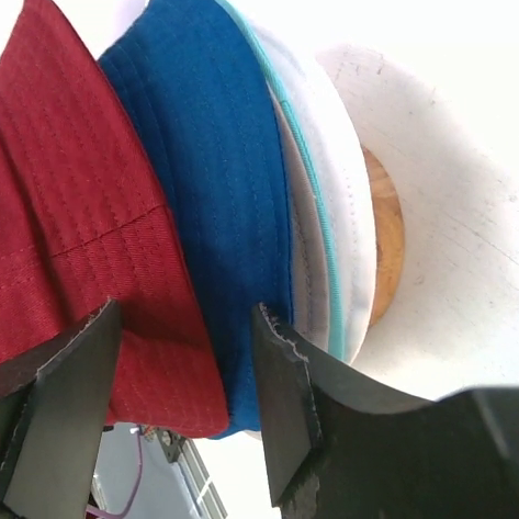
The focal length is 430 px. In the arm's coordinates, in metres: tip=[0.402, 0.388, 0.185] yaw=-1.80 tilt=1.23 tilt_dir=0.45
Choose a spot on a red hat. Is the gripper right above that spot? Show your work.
Red hat: at (9, 214)
Where the gripper would land: (185, 309)
Error right in the image ≈ -0.024 m
Error up in the image ≈ 0.032 m
Image right, in the arm's axes = (cos(yaw), sin(yaw)) = (cos(-1.80), sin(-1.80)) = (-0.227, -0.974)
Image up, in the arm's axes = (-sin(yaw), cos(yaw)) = (0.974, -0.227)
Move = error right × image right + error up × image up = -0.024 × (-0.227, -0.974) + 0.032 × (0.974, -0.227) = (0.037, 0.016) m
New position = tip + move = (0.402, 0.388) + (0.037, 0.016) = (0.439, 0.404) m
Distance to move = √(0.037² + 0.016²) = 0.040 m
Lined up (within 0.02 m)? 0.040 ≥ 0.02, so no
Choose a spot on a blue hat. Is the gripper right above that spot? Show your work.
Blue hat: at (184, 74)
Where the gripper would land: (185, 309)
Error right in the image ≈ -0.001 m
Error up in the image ≈ 0.080 m
Image right, in the arm's axes = (cos(yaw), sin(yaw)) = (cos(-1.80), sin(-1.80)) = (-0.227, -0.974)
Image up, in the arm's axes = (-sin(yaw), cos(yaw)) = (0.974, -0.227)
Move = error right × image right + error up × image up = -0.001 × (-0.227, -0.974) + 0.080 × (0.974, -0.227) = (0.078, -0.017) m
New position = tip + move = (0.402, 0.388) + (0.078, -0.017) = (0.480, 0.371) m
Distance to move = √(0.078² + (-0.017)²) = 0.080 m
Lined up (within 0.02 m)? 0.080 ≥ 0.02, so no
